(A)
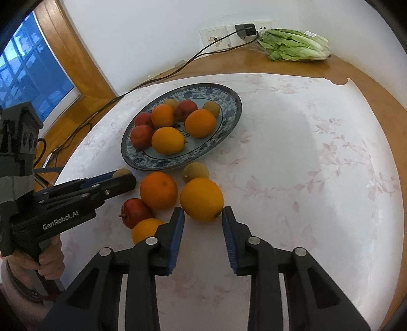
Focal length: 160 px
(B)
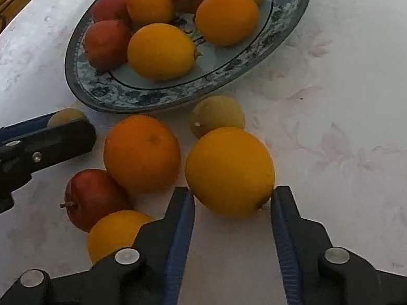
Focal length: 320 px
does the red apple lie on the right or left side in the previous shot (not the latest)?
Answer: left
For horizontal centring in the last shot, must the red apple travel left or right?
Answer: right
